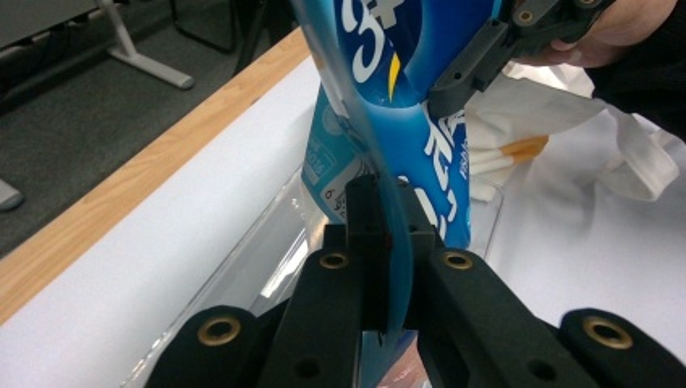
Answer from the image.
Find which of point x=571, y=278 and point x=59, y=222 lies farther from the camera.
point x=59, y=222
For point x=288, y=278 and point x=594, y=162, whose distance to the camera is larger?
point x=594, y=162
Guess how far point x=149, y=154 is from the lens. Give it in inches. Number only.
16.6
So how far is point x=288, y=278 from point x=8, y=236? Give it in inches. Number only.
47.5
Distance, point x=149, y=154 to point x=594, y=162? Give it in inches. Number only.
20.7
